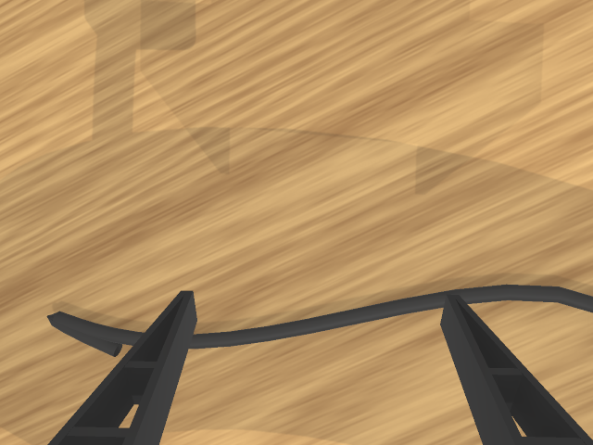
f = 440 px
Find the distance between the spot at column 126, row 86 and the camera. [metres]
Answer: 0.195 metres or so.
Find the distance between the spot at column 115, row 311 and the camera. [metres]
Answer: 0.192 metres or so.
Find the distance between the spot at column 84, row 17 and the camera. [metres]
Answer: 0.199 metres or so.
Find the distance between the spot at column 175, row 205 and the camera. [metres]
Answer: 0.190 metres or so.
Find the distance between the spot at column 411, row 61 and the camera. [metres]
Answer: 0.179 metres or so.
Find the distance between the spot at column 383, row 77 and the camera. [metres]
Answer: 0.181 metres or so.
